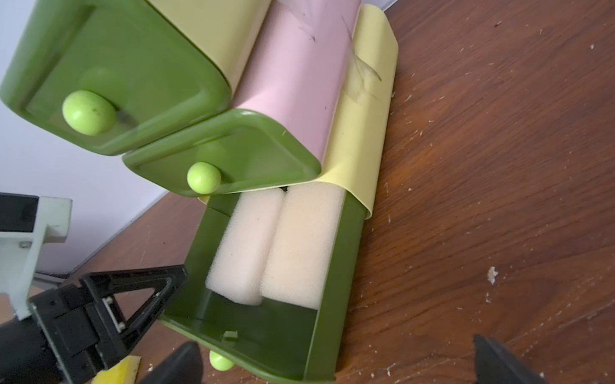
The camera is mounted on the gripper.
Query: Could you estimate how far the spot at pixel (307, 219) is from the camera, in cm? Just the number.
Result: 24.8
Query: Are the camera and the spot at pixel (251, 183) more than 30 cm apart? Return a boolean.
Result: False
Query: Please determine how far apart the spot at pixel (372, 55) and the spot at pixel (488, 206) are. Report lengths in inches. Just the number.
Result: 6.5
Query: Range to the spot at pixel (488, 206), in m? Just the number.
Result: 0.206
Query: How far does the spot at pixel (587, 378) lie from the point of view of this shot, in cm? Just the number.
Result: 13.7
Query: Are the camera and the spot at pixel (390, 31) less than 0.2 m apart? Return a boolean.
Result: False
